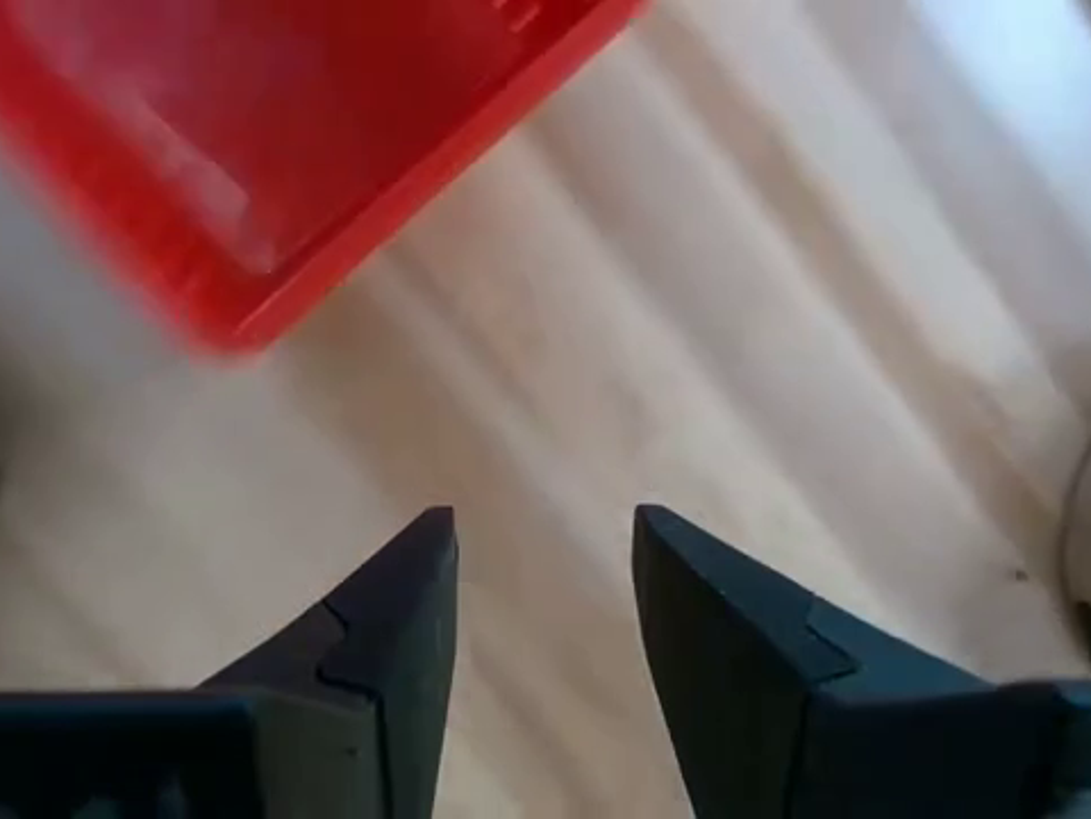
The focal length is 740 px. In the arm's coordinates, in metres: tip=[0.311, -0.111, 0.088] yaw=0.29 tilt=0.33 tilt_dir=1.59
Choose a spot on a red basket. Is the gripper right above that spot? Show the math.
Red basket: at (246, 128)
Where the gripper would land: (486, 464)
Offset right in the picture ≈ -0.064 m
Offset up in the picture ≈ 0.088 m
Picture right, in the arm's axes = (cos(yaw), sin(yaw)) = (cos(0.29), sin(0.29)) = (0.958, 0.286)
Picture up, in the arm's axes = (-sin(yaw), cos(yaw)) = (-0.286, 0.958)
Move = offset right * picture right + offset up * picture up = -0.064 * (0.958, 0.286) + 0.088 * (-0.286, 0.958) = (-0.086, 0.066) m
Target = tip + move = (0.311, -0.111) + (-0.086, 0.066) = (0.225, -0.045) m
Distance to move = sqrt((-0.086)^2 + 0.066^2) = 0.108 m
Lined up (within 0.02 m)? 0.108 >= 0.02, so no
